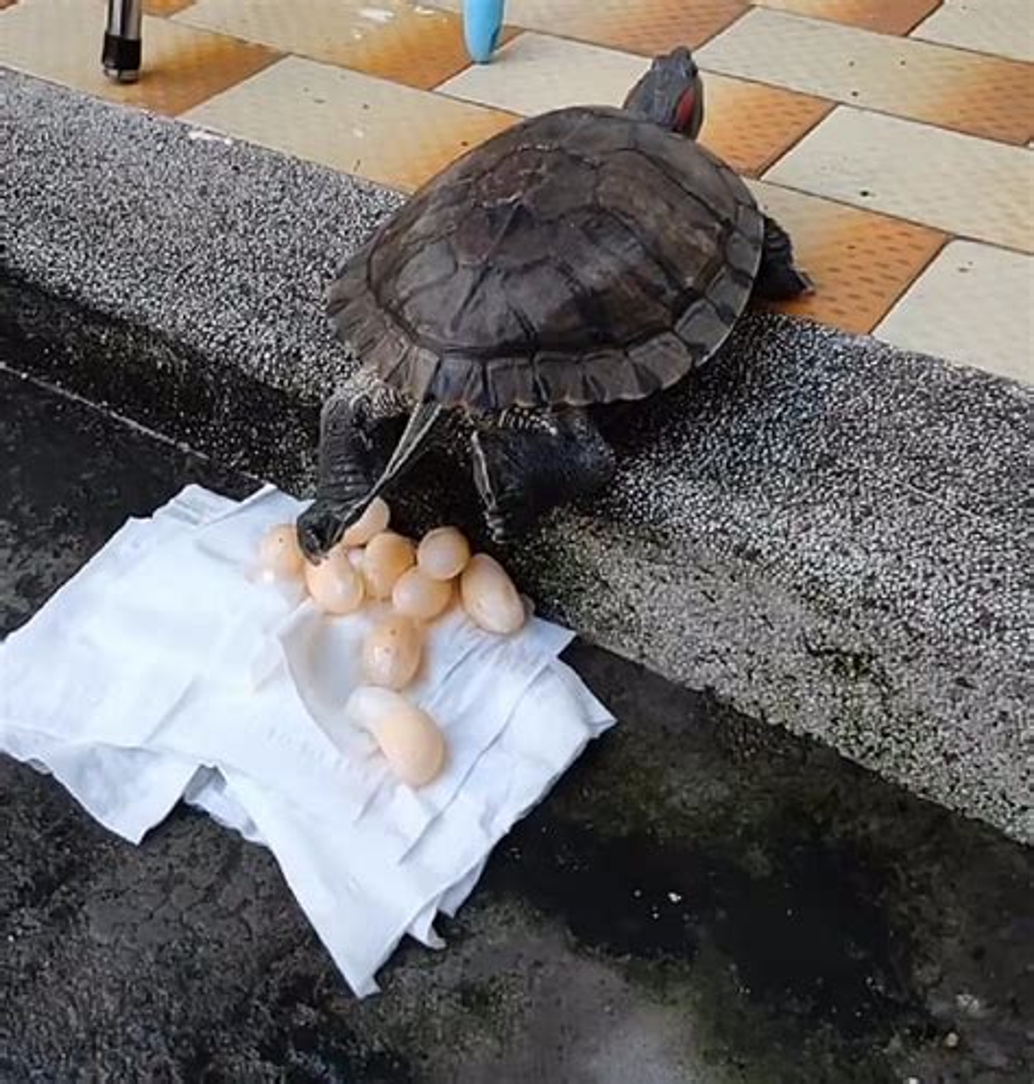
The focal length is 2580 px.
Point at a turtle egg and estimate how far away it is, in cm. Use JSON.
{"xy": [400, 733], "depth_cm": 112.5}
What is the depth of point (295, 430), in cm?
125.7
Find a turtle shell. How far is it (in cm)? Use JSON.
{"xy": [555, 267], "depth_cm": 113.2}
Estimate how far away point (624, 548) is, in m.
1.174
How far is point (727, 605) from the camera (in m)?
1.160
